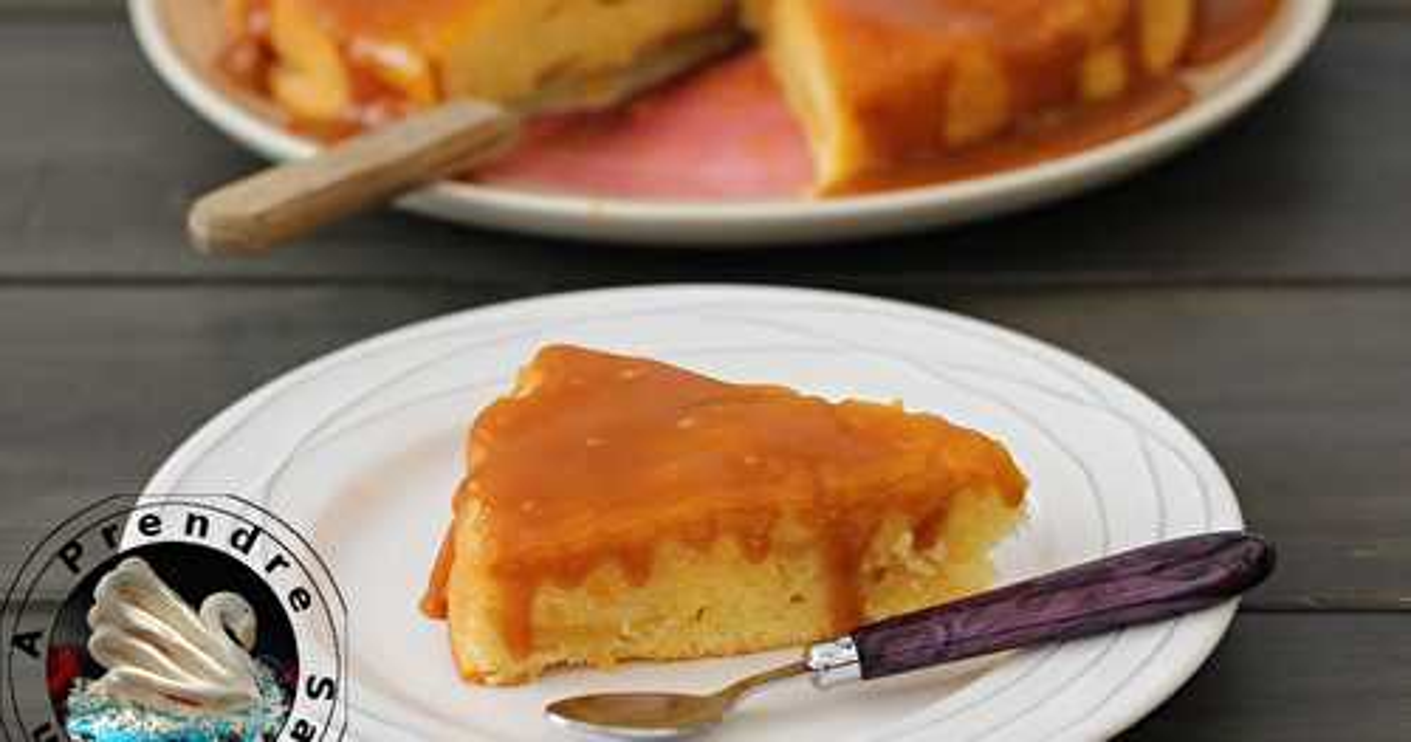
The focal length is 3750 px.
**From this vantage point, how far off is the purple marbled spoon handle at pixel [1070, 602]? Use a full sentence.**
The photo places the purple marbled spoon handle at pixel [1070, 602] at a depth of 644 millimetres.

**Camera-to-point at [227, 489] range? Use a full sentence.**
Seen from the camera, the point at [227, 489] lies at a depth of 691 millimetres.

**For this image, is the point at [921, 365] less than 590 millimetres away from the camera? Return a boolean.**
false

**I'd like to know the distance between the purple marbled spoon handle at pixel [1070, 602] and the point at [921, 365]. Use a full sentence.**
The real-world distance between the purple marbled spoon handle at pixel [1070, 602] and the point at [921, 365] is approximately 104 millimetres.

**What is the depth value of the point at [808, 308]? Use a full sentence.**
The range from the camera to the point at [808, 308] is 758 millimetres.

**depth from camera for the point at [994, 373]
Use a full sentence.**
The photo places the point at [994, 373] at a depth of 731 millimetres.

